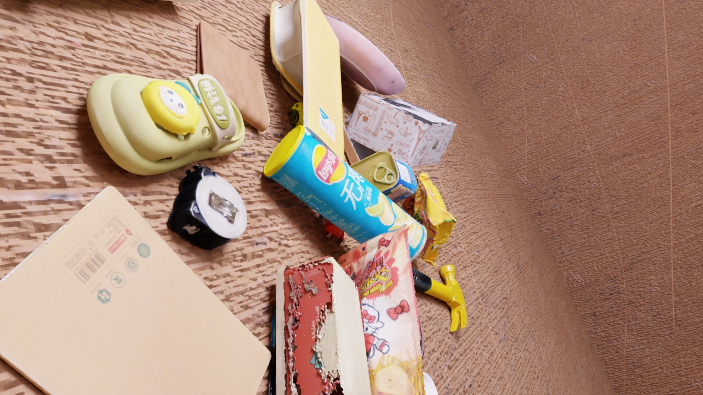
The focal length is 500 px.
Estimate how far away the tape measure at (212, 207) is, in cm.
46.2
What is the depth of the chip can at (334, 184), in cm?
61.7
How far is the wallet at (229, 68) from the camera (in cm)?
60.4
